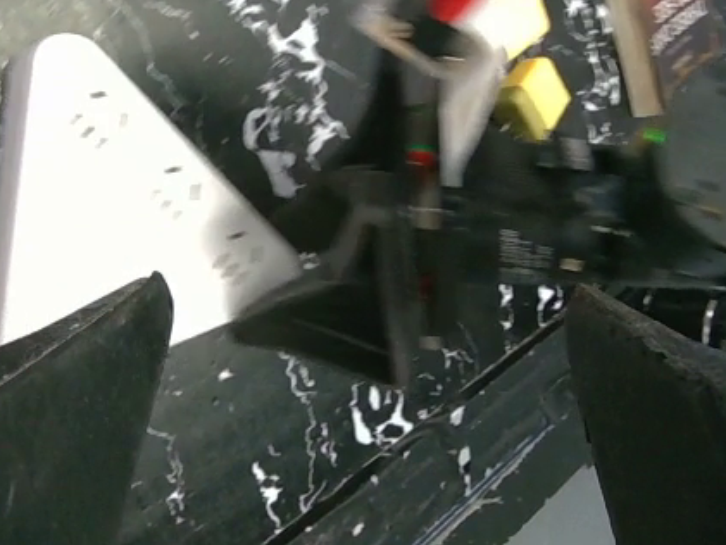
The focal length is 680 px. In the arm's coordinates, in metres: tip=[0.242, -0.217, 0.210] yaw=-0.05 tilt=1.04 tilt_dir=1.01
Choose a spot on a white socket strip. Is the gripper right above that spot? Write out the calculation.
White socket strip: pixel (106, 200)
Where the gripper would land: (126, 247)
Error right in the image: about -0.008 m
Error up in the image: about 0.018 m
Image right, in the arm's axes = (cos(yaw), sin(yaw)) = (cos(-0.05), sin(-0.05)) = (0.999, -0.050)
Image up, in the arm's axes = (-sin(yaw), cos(yaw)) = (0.050, 0.999)
Move = error right * image right + error up * image up = -0.008 * (0.999, -0.050) + 0.018 * (0.050, 0.999) = (-0.007, 0.018) m
Goal = tip + move = (0.242, -0.217) + (-0.007, 0.018) = (0.235, -0.199) m
Distance to move = sqrt((-0.007)^2 + 0.018^2) = 0.019 m
Lined up (within 0.02 m)? 0.019 < 0.02, so yes
